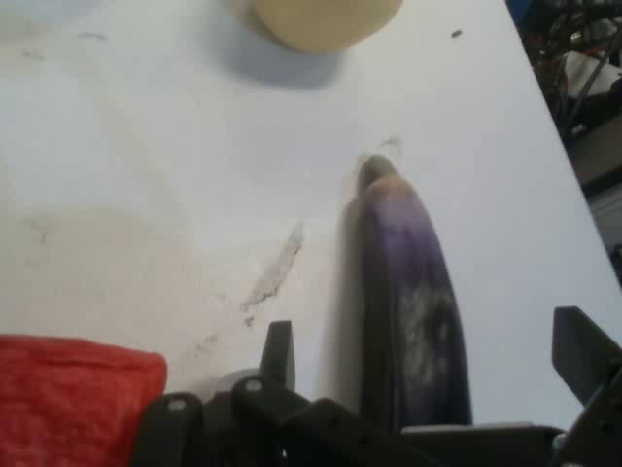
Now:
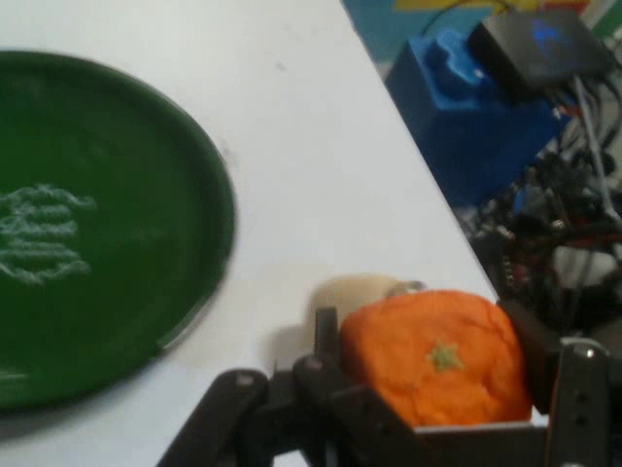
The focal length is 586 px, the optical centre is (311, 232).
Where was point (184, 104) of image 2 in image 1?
out of view
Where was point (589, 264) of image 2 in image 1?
[598, 71]
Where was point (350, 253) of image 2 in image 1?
out of view
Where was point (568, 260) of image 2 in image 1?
[578, 66]
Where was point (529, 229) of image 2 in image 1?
[542, 24]
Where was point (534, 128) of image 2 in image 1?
out of view
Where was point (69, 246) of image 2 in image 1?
out of view
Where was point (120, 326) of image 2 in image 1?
out of view
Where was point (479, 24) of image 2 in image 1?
out of view
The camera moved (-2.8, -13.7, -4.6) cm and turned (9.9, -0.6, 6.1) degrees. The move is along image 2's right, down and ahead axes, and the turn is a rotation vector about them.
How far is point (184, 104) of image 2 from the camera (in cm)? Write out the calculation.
In image 1: out of view, so can't triangulate
Depth ≈ 41.9 cm
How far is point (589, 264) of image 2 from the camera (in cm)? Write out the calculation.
In image 1: (598, 71)
Lens distortion: small
With the camera's turn undone = (598, 71) rotated by (-9.9, 0.6, -6.1) degrees = (582, 147)
Disparity in y = 147 − 264 = -117 px
Pixels from centre = 147 − 232 = -85 px
Depth = (focal length × move down − pixels from centre × move ahead) ÷ disparity = (586 × (-13.7) − (-85) × (-4.6)) ÷ (-117) = (-8028.2 − 391) ÷ (-117) = -8419.2 ÷ (-117) = 72.0 cm
